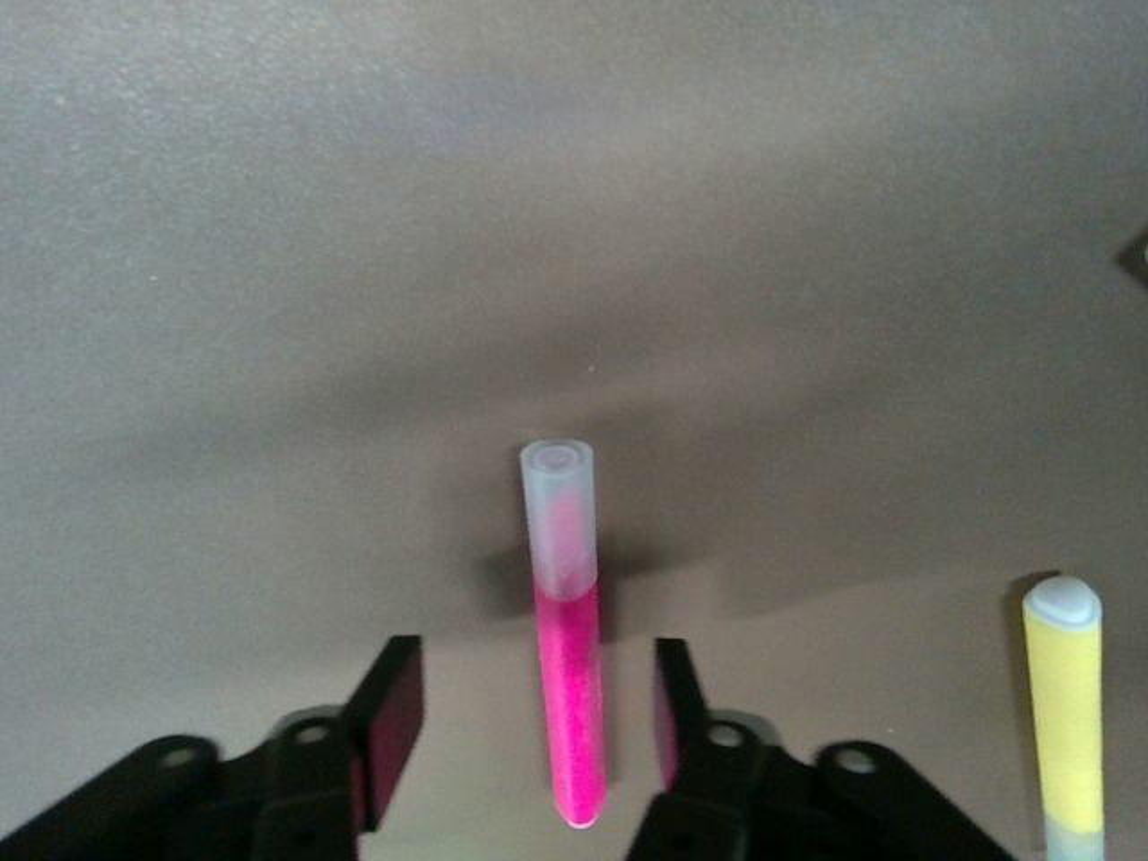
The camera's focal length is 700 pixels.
Q1. How broad is the pink marker? Reply in plain English.
A1. The pink marker is approximately 0.6 inches in width.

